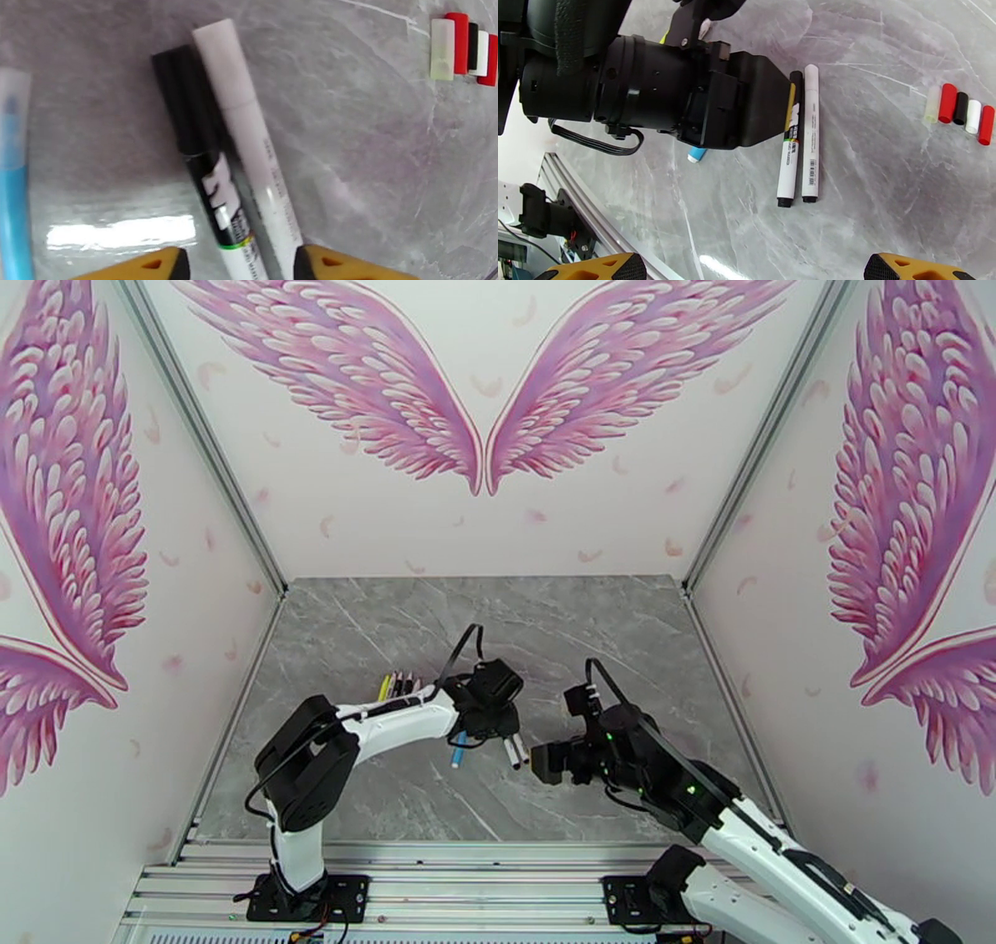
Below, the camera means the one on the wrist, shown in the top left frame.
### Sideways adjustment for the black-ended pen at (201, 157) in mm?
left 18 millimeters

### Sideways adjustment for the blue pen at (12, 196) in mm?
left 91 millimeters

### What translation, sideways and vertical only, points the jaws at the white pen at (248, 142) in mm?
left 1 millimeter / up 14 millimeters

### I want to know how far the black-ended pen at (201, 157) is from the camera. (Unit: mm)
116 millimeters

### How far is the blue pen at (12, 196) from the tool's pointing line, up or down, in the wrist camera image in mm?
up 7 millimeters

